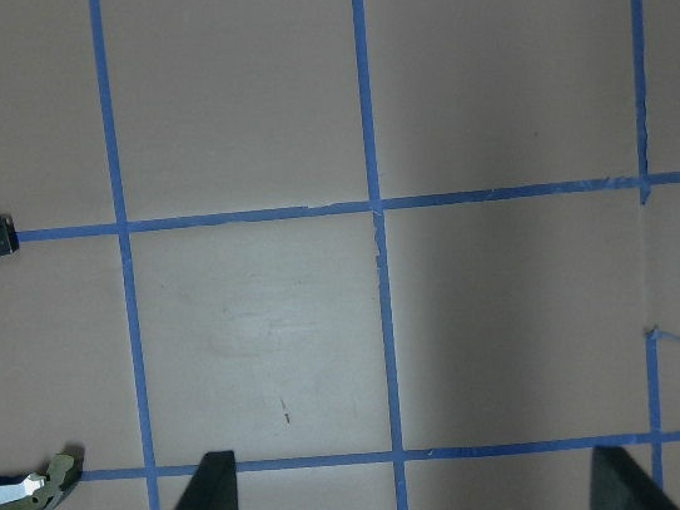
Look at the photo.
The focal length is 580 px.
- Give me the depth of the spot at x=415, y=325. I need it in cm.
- 53.8 cm
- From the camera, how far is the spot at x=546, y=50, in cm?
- 50.3 cm
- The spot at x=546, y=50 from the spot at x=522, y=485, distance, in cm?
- 40.2 cm
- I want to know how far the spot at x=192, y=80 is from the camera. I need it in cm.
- 53.1 cm
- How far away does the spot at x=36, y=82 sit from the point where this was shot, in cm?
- 54.3 cm
